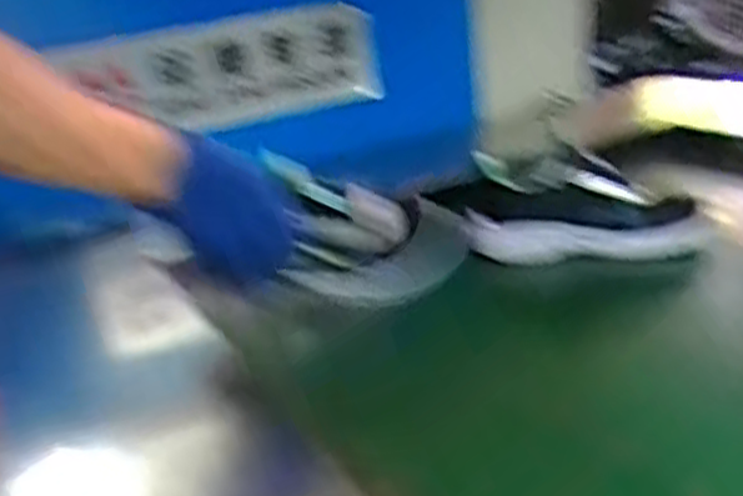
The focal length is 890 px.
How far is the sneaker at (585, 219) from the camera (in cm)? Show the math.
Opposite edges: (424, 193), (711, 230)
True size across the line of sight ≈ 31.6 cm
Apparent size = sqrt((711 - 424)^2 + (230 - 193)^2) = 289 px
Depth = focal length * true size / apparent size = 890 * 31.6 / 289 = 97.3 cm
